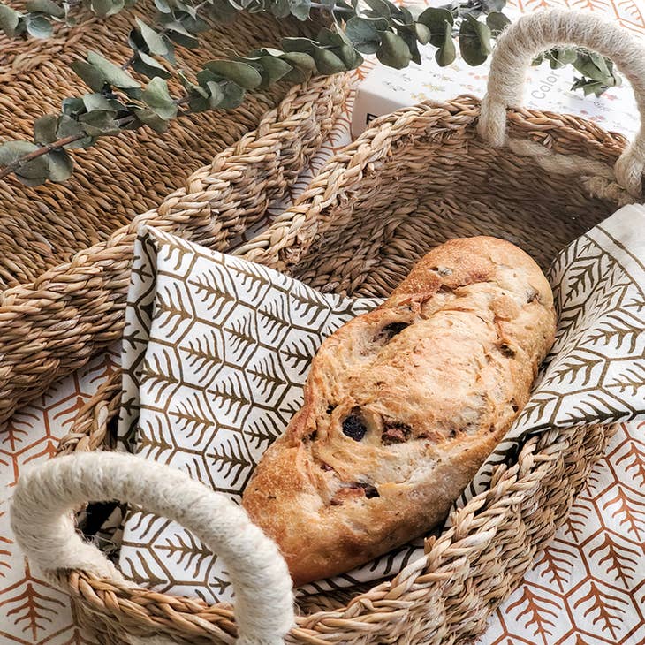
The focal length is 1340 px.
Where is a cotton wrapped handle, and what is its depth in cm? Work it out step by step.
Position in the image: (165, 500)
Edge pixels: (19, 479), (290, 582)
Apparent size = √((290 − 19)² + (582 − 479)²) = 290 px
Actual size ≈ 14.6 cm
Depth = focal length × actual size / apparent size = 1340 × 14.6 / 290 = 67.5 cm
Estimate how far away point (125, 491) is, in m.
0.672
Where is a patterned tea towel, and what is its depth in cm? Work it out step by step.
Position in the image: (264, 355)
Edge pixels: (123, 415), (642, 316)
Apparent size = √((642 − 123)² + (415 − 316)²) = 528 px
Actual size ≈ 34.3 cm
Depth = focal length × actual size / apparent size = 1340 × 34.3 / 528 = 87.0 cm
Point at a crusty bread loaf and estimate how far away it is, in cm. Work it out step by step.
Position in the image: (405, 409)
Edge pixels: (285, 557), (527, 255)
Apparent size = √((527 − 285)² + (557 − 255)²) = 387 px
Actual size ≈ 24.6 cm
Depth = focal length × actual size / apparent size = 1340 × 24.6 / 387 = 85.2 cm
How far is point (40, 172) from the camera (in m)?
0.974
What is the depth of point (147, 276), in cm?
87.3
